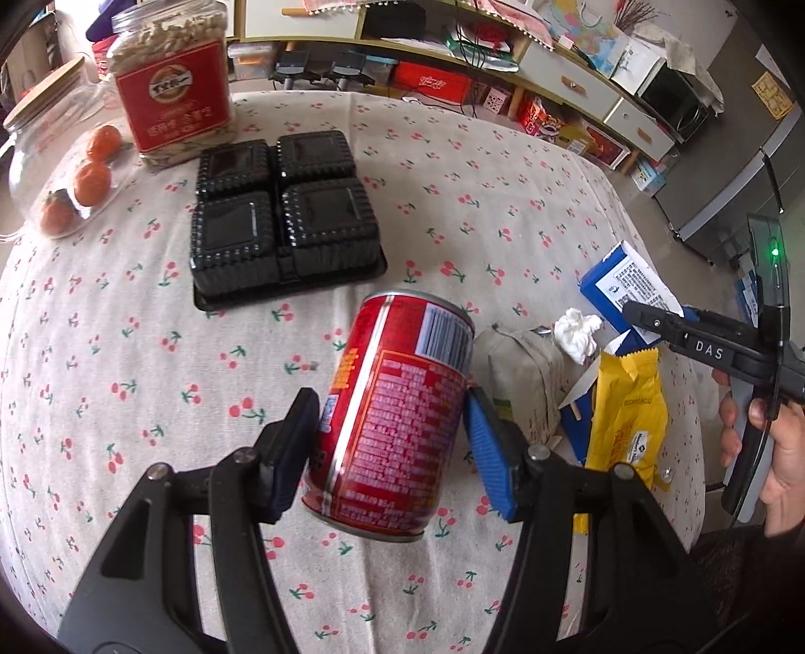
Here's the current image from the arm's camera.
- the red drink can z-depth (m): 0.091
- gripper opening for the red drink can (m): 0.044
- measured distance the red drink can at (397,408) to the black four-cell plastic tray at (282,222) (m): 0.112
